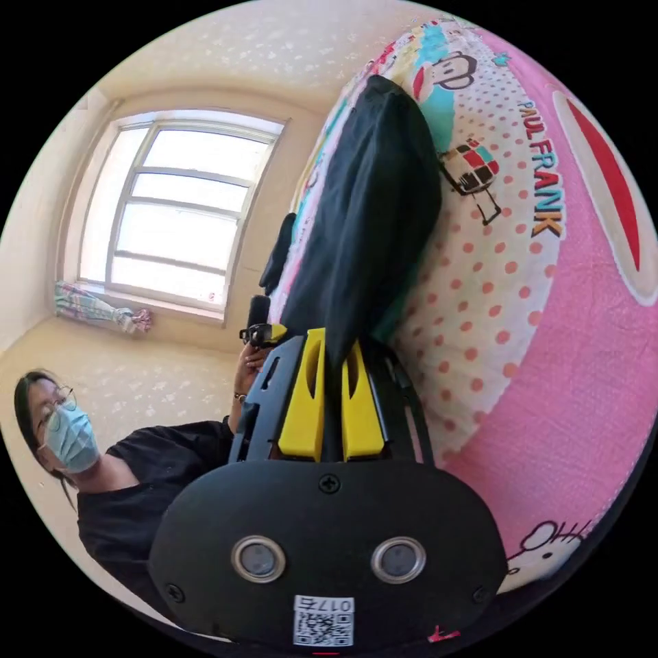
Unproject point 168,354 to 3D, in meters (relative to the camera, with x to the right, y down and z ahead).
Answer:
(-1.563, 0.179, 1.460)

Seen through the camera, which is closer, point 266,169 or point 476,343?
point 476,343

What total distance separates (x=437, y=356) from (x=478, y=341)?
0.104ft

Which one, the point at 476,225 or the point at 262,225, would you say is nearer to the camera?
the point at 476,225

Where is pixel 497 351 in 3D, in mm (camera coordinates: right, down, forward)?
(100, 10, 88)

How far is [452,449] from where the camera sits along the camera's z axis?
96mm

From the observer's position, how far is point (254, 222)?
143.7 cm

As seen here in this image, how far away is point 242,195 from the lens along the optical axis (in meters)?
1.463

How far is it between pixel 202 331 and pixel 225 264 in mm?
728

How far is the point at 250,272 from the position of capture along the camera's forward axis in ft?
5.297

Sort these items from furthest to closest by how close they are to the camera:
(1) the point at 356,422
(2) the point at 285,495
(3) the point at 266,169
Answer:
(3) the point at 266,169
(1) the point at 356,422
(2) the point at 285,495

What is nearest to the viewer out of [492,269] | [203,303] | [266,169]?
[492,269]

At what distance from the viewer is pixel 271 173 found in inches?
50.51

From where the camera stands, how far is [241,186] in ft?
4.656

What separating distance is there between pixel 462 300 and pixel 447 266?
0.101 ft

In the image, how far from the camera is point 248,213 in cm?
138.3

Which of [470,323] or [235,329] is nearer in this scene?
[470,323]

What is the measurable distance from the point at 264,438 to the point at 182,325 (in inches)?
86.49

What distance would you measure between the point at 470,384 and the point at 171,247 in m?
2.331

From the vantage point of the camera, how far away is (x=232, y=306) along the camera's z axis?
1.710m

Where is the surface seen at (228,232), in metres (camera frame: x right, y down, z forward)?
(-0.990, -1.008, 1.568)

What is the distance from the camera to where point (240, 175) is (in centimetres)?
137.0

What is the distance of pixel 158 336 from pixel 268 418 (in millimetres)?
2355
